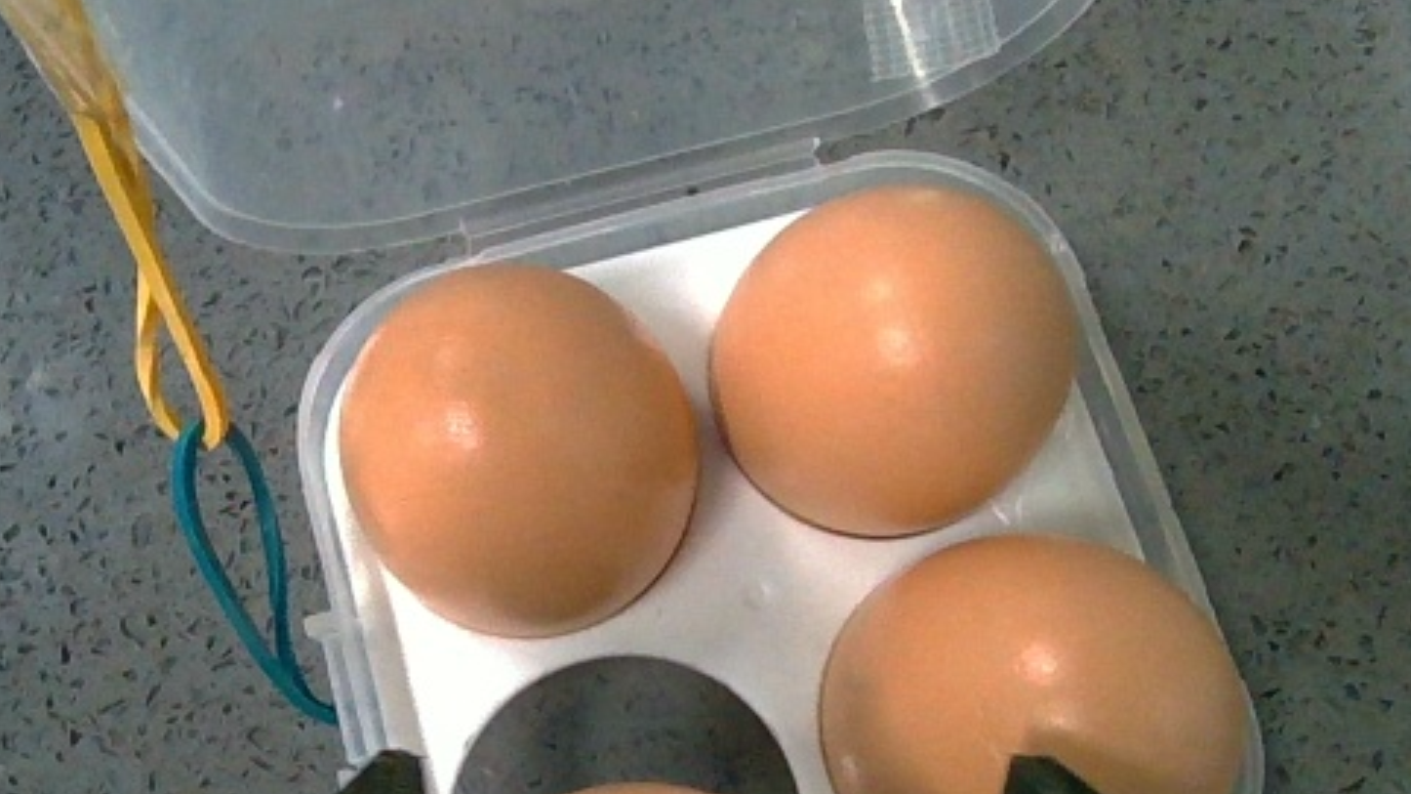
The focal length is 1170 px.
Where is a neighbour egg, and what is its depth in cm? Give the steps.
Position in the image: (1034, 716)
Opposite edges: (826, 772), (1228, 653)
Size in pixels = √((1228 − 826)² + (772 − 653)²) = 419 px
Actual size ≈ 4.4 cm
Distance from the camera = focal length × actual size / size in pixels = 1170 × 4.4 / 419 = 12.3 cm
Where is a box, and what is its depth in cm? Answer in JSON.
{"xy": [759, 596], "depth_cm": 14.3}
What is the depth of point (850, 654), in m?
0.133
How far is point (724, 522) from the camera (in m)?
0.144
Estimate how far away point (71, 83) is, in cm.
9.1
